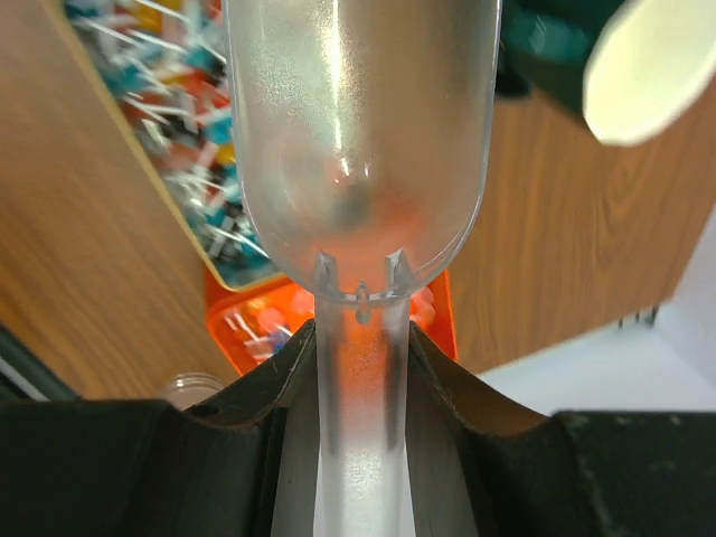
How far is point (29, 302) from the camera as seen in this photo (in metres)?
0.317

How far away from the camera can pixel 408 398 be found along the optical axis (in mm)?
114

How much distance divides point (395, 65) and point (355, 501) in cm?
11.3

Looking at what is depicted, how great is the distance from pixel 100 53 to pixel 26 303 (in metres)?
0.198

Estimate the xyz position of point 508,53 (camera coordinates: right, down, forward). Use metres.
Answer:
(0.085, -0.134, 0.262)

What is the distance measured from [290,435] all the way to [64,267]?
0.309m

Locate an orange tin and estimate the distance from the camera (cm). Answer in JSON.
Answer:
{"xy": [257, 324], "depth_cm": 38.6}

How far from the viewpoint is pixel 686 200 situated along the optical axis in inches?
18.95

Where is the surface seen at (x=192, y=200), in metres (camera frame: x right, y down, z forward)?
(-0.114, -0.049, 0.286)

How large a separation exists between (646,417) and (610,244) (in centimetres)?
52.0

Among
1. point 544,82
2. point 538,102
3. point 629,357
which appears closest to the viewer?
point 544,82

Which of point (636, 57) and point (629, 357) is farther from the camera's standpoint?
point (629, 357)

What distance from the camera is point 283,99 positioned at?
0.101 metres

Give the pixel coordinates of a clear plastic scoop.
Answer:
[358, 145]

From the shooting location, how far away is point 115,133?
266 millimetres

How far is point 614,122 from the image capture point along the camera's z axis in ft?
0.764

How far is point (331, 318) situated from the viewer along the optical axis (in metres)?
0.114

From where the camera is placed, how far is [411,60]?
97 mm

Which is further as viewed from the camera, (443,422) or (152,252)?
(152,252)
